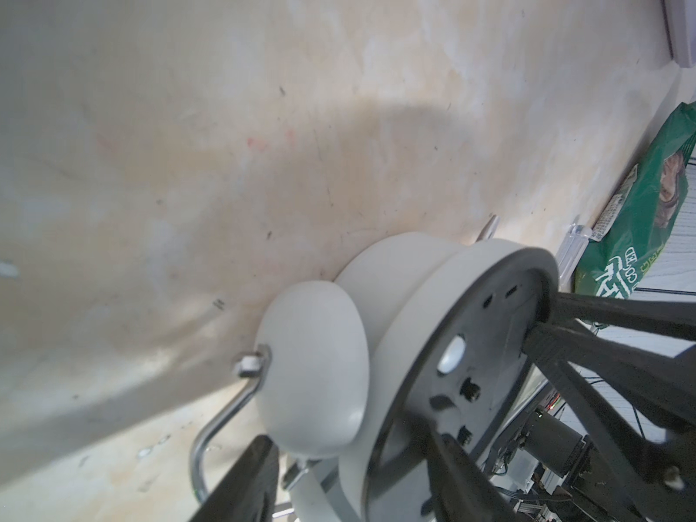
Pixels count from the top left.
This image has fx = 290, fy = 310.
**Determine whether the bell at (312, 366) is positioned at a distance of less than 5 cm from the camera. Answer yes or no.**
No

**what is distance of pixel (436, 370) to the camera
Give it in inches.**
About 3.3 in.

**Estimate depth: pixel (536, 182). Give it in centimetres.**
It's 19.9 cm away.

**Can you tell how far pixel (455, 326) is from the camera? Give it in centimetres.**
That's 8.1 cm.

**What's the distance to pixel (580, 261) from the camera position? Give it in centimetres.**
Around 30.8 cm.

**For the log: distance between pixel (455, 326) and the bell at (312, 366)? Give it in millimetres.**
My estimate is 41 mm.

